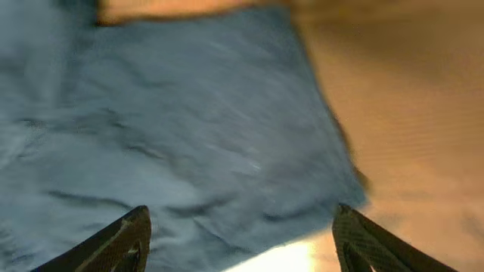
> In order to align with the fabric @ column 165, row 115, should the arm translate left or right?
left
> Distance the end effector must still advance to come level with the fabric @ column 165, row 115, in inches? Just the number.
6.9
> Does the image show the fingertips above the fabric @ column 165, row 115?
no
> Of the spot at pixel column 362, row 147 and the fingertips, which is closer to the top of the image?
the spot at pixel column 362, row 147
